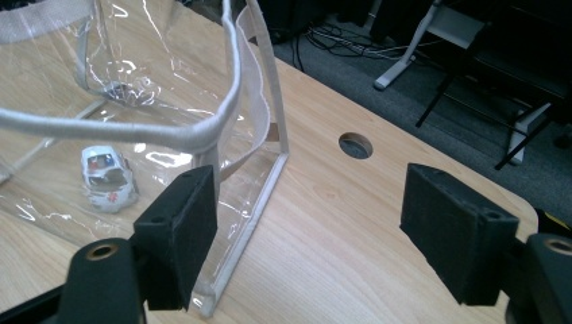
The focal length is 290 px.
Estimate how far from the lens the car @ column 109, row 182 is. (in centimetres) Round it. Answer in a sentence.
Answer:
The estimated depth of the car @ column 109, row 182 from the camera is 28 centimetres.
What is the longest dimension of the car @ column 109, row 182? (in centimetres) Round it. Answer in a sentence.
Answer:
Taking its longest dimension, the car @ column 109, row 182 measures about 6 centimetres.
